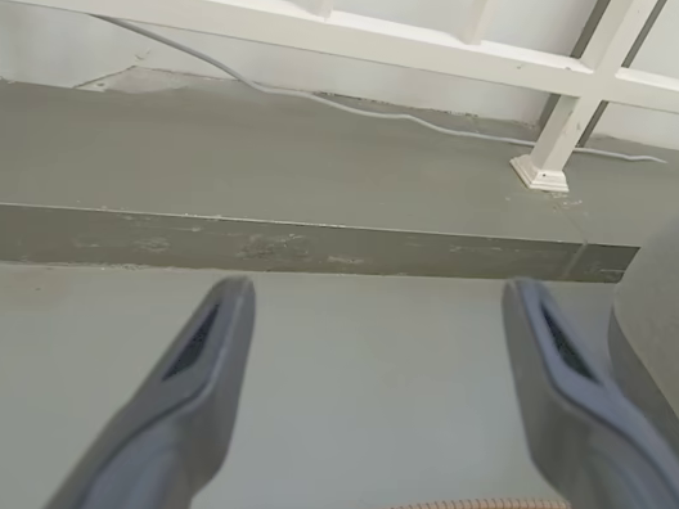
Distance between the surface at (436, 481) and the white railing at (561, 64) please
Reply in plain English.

A straight line from the surface at (436, 481) to the white railing at (561, 64) would be 53.1 centimetres long.

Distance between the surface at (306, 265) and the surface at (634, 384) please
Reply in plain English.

A straight line from the surface at (306, 265) to the surface at (634, 384) would be 37.6 centimetres long.

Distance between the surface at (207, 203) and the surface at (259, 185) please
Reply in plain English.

A straight line from the surface at (207, 203) to the surface at (259, 185) would be 7.5 centimetres long.

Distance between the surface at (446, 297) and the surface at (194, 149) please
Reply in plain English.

A straight line from the surface at (446, 297) to the surface at (194, 149) would be 35.5 centimetres long.

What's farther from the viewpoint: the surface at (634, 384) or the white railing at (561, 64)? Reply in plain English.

For the surface at (634, 384) versus the white railing at (561, 64), the deeper object is the white railing at (561, 64).

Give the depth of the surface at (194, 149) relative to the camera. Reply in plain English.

The depth of the surface at (194, 149) is 75.3 centimetres.

